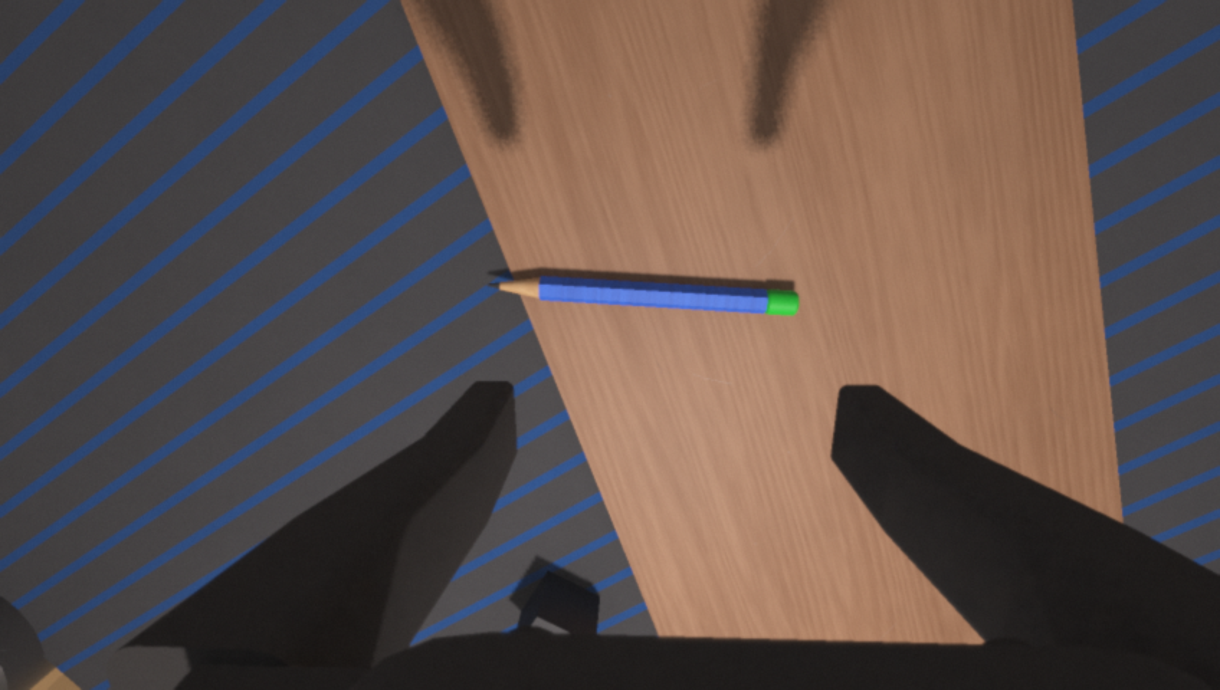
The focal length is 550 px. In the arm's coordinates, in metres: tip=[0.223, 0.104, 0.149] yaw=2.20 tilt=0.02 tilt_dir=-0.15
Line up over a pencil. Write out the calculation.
Pencil: pixel (656, 295)
Spot straight below the gripper: (658, 306)
Gap right in the picture ≈ -0.001 m
Gap up in the picture ≈ 0.005 m
Picture right, in the arm's axes = (cos(yaw), sin(yaw)) = (cos(2.20), sin(2.20)) = (-0.589, 0.808)
Picture up, in the arm's axes = (-sin(yaw), cos(yaw)) = (-0.808, -0.589)
Move = gap right × picture right + gap up × picture up = -0.001 × (-0.589, 0.808) + 0.005 × (-0.808, -0.589) = (-0.003, -0.004) m
Target = tip + move = (0.223, 0.104) + (-0.003, -0.004) = (0.220, 0.100) m
Length of the move = √((-0.003)² + (-0.004)²) = 0.005 m
Lined up already (within 0.02 m)? 0.005 < 0.02, so yes
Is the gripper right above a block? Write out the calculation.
Block: pixel (561, 607)
Spot straight below the gripper: (658, 306)
Gap right in the picture ≈ -0.043 m
Gap up in the picture ≈ -0.143 m
Picture right, in the arm's axes = (cos(yaw), sin(yaw)) = (cos(2.20), sin(2.20)) = (-0.589, 0.808)
Picture up, in the arm's axes = (-sin(yaw), cos(yaw)) = (-0.808, -0.589)
Move = gap right × picture right + gap up × picture up = -0.043 × (-0.589, 0.808) + (-0.143) × (-0.808, -0.589) = (0.141, 0.049) m
Target = tip + move = (0.223, 0.104) + (0.141, 0.049) = (0.364, 0.153) m
Length of the move = √(0.141² + 0.049²) = 0.149 m
Lined up (within 0.02 m)? 0.149 ≥ 0.02, so no
